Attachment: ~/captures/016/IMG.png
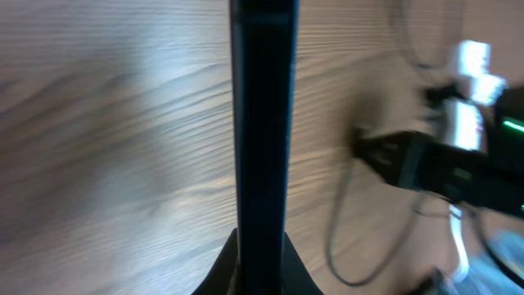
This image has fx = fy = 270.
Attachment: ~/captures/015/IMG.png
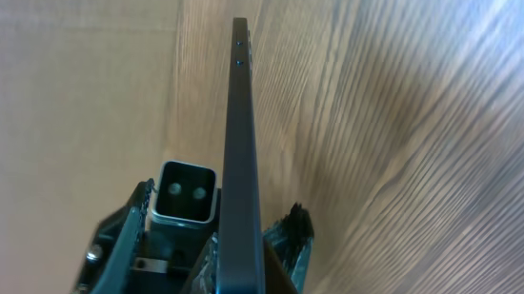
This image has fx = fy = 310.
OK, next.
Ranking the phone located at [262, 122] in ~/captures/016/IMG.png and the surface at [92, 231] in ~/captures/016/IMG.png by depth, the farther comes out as the surface at [92, 231] in ~/captures/016/IMG.png.
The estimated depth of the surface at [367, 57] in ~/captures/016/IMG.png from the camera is 37 cm.
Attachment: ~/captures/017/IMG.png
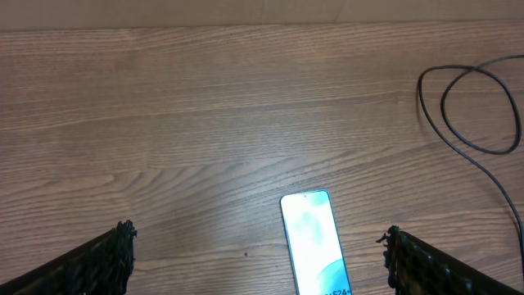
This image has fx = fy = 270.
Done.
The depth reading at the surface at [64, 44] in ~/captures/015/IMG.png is 38 cm.
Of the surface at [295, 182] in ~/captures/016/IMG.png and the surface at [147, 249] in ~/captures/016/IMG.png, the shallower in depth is the surface at [147, 249] in ~/captures/016/IMG.png.
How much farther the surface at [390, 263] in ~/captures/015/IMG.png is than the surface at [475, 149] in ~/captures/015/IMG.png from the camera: 8 cm.
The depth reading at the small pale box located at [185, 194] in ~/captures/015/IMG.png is 21 cm.
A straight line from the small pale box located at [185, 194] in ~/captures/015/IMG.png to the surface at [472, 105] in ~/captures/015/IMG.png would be 24 cm long.
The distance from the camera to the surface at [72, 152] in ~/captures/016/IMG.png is 22 cm.
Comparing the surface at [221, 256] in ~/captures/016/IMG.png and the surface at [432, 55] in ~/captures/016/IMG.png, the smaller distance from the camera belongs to the surface at [221, 256] in ~/captures/016/IMG.png.
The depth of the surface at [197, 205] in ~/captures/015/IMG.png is 21 cm.
